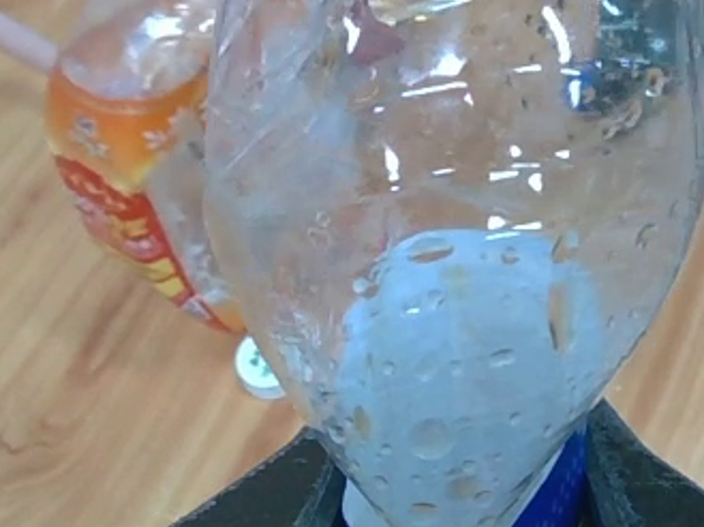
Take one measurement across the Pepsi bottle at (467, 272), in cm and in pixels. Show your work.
True size ~ 3.9 cm
Edges: (227, 272), (675, 272)
Apparent size = 675 - 227 = 448 px
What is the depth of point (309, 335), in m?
0.073
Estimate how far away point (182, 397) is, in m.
0.403
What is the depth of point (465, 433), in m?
0.074
